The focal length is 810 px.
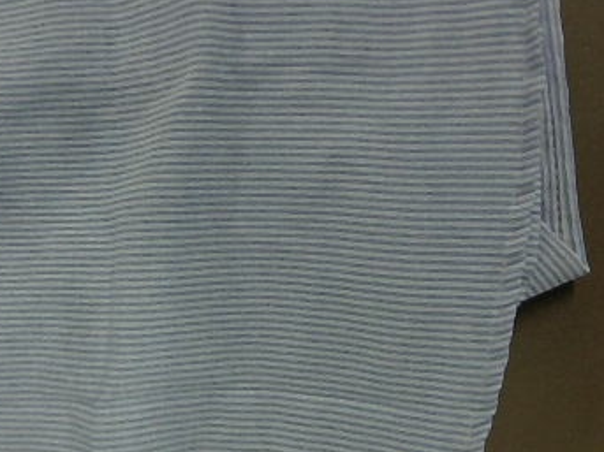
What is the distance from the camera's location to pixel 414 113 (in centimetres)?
25.2

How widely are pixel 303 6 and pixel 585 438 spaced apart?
0.163m

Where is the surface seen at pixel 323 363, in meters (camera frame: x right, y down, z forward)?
(0.007, 0.044, 0.257)

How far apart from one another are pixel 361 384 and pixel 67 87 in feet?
0.438

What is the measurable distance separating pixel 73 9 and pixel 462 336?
0.161 meters

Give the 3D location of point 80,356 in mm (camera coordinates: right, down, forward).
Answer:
(-73, 43, 263)

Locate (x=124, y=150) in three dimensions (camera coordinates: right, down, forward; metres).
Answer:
(-0.057, -0.024, 0.260)

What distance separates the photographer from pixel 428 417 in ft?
0.815

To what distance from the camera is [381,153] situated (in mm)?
253

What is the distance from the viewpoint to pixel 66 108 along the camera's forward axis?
10.29 inches

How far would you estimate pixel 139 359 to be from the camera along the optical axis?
0.257 metres

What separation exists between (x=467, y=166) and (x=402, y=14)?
0.050 metres

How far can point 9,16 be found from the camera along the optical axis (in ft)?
0.870

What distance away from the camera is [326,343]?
0.841 ft

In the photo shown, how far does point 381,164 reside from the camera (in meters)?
0.253

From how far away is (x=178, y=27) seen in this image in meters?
0.253

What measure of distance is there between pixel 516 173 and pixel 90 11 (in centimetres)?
14.3
